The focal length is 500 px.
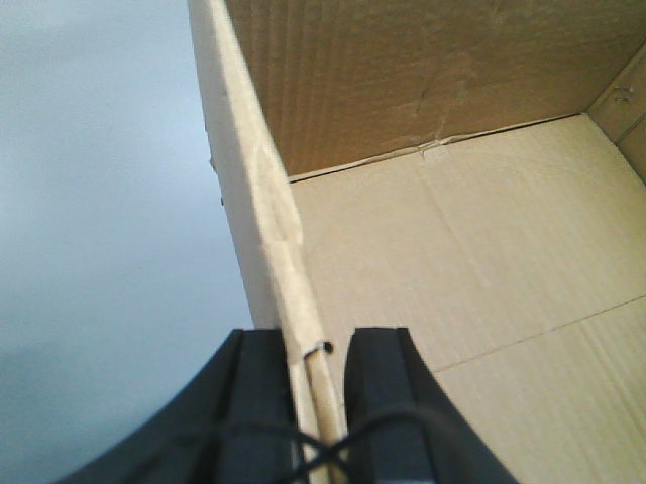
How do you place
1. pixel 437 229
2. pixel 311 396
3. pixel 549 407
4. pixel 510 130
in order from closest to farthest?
pixel 311 396, pixel 549 407, pixel 437 229, pixel 510 130

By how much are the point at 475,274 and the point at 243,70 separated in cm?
24.9

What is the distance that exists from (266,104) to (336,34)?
5.4 centimetres

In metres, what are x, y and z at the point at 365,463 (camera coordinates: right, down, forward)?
(0.008, 0.033, 0.069)

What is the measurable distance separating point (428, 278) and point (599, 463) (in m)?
0.133

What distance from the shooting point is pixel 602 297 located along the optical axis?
317 mm

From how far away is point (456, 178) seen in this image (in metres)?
0.354

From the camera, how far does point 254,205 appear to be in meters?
0.099

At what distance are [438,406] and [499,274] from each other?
0.260 metres

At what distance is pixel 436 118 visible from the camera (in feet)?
1.106

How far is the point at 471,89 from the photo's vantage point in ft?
1.051

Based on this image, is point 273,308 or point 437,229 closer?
point 273,308

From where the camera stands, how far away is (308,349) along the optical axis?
0.087 m

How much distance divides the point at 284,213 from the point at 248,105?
26mm

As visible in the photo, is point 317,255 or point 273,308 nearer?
point 273,308

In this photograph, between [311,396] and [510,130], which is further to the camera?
[510,130]

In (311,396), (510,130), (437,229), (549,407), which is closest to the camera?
(311,396)

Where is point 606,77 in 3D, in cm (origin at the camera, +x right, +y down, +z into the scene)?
(21.0, -10.1, 35.7)

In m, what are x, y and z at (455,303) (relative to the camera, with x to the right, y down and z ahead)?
(0.090, 0.052, 0.309)

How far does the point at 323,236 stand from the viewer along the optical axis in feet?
1.058

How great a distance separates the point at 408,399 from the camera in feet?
0.268

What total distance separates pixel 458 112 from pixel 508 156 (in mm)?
58

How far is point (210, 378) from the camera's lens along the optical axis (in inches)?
3.44
